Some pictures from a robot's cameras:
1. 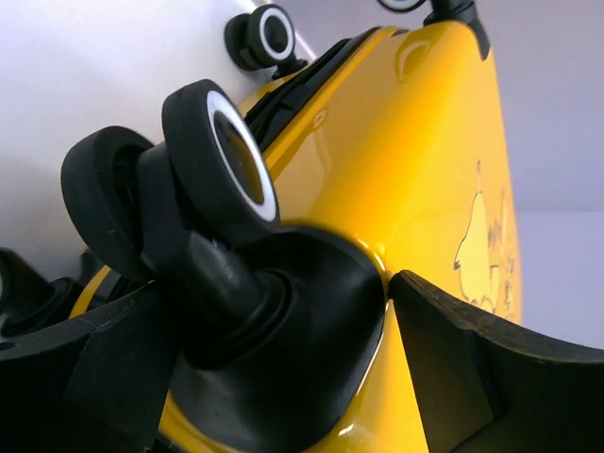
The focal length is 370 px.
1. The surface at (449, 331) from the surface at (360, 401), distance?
About 5 cm.
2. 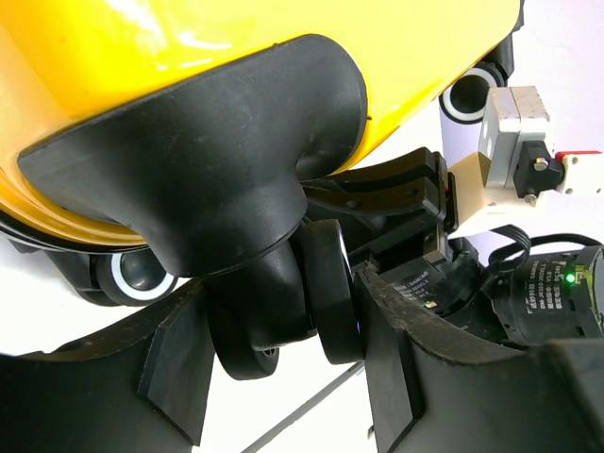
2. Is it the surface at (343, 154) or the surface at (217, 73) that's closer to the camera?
The surface at (217, 73).
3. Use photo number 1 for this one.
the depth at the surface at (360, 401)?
About 13 cm.
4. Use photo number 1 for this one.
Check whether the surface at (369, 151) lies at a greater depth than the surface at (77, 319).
Yes.
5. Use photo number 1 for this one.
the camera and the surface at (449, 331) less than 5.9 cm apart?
No.
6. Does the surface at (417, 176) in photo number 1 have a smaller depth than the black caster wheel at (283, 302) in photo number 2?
No.
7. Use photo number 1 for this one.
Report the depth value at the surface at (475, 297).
About 24 cm.
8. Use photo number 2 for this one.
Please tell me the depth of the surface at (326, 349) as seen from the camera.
About 12 cm.
